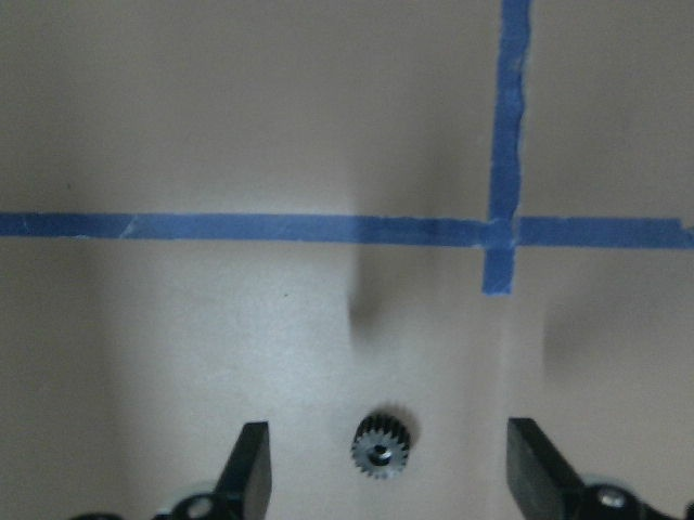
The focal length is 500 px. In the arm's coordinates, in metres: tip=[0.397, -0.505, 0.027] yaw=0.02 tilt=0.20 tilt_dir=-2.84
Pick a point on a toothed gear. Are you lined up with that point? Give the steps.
Toothed gear: pixel (382, 438)
Where the gripper would land: (396, 396)
Error right in the picture ≈ -0.006 m
Error up in the picture ≈ -0.016 m
Picture right, in the arm's axes = (cos(yaw), sin(yaw)) = (cos(0.02), sin(0.02)) = (1.000, 0.020)
Picture up, in the arm's axes = (-sin(yaw), cos(yaw)) = (-0.020, 1.000)
Move = error right × picture right + error up × picture up = -0.006 × (1.000, 0.020) + (-0.016) × (-0.020, 1.000) = (-0.006, -0.016) m
Goal = tip + move = (0.397, -0.505) + (-0.006, -0.016) = (0.391, -0.521) m
Length of the move = √((-0.006)² + (-0.016)²) = 0.017 m
Lined up (within 0.02 m)? 0.017 < 0.02, so yes
